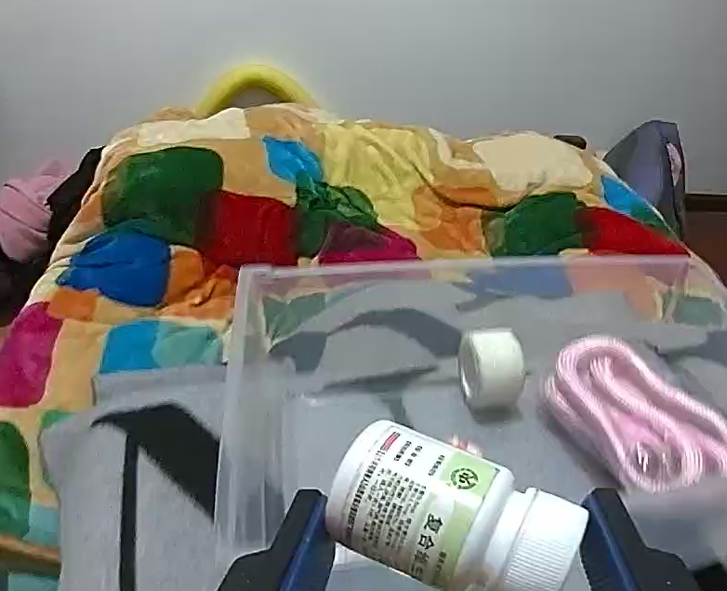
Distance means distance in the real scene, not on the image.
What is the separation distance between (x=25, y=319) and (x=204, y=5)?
1222 mm

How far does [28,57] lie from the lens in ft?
4.522

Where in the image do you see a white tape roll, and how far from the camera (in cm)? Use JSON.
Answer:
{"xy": [493, 360], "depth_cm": 27.4}

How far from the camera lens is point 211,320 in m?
0.619

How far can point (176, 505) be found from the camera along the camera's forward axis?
0.242m

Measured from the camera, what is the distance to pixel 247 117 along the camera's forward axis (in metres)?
0.811

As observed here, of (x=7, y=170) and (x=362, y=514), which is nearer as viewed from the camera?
(x=362, y=514)

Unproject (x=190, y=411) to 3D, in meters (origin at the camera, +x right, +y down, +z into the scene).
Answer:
(-0.095, 0.060, 0.296)

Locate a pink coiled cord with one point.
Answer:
(637,423)

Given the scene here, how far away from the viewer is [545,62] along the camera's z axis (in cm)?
166.5

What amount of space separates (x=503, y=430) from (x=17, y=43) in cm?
175.2

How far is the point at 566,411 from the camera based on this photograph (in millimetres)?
269

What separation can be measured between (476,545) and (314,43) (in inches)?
65.52

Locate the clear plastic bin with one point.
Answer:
[479, 288]

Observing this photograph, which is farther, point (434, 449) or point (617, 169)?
point (617, 169)

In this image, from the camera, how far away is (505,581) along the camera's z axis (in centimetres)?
9.5

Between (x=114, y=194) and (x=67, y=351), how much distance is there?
0.751ft

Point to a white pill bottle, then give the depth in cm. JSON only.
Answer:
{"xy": [456, 518], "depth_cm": 9.8}

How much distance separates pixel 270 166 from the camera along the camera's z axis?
752 mm

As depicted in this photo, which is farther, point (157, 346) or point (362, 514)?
point (157, 346)

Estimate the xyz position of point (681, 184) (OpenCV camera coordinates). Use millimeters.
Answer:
(1005, -384, 1614)

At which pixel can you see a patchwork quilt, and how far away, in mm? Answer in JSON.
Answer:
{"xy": [321, 205], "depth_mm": 782}
